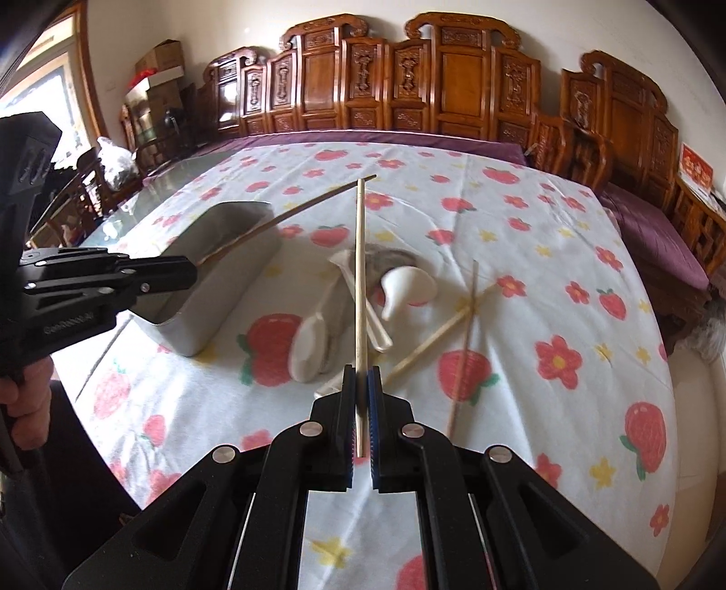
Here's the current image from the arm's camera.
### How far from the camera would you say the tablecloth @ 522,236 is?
33.2 cm.

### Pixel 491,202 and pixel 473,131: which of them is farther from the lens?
Pixel 473,131.

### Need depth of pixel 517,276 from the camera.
28.3 cm.

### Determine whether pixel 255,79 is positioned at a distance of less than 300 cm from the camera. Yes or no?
Yes.

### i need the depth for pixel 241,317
27.4 cm.

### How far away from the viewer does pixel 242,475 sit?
6.4 cm.

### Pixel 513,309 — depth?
25.3 cm.

